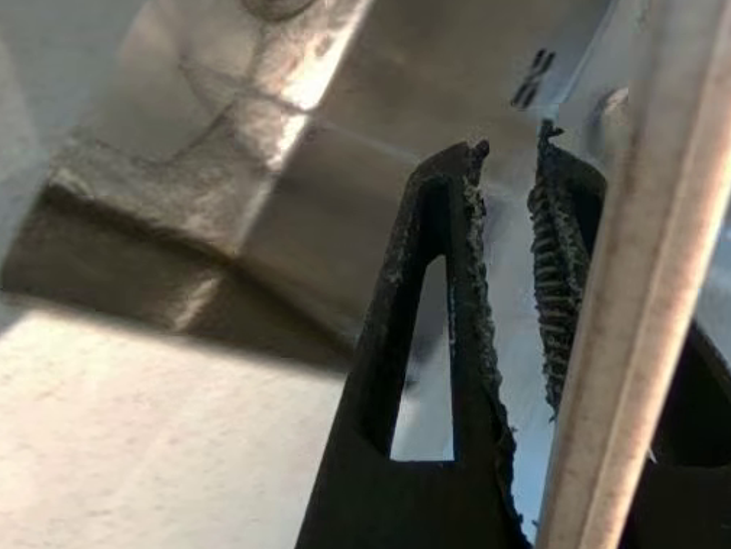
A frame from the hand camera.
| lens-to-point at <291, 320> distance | 72 cm |
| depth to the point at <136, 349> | 41 cm |
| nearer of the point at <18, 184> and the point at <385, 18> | the point at <18, 184> |
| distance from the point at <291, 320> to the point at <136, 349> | 31 cm |
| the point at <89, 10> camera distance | 32 cm |
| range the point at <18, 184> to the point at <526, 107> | 47 cm |
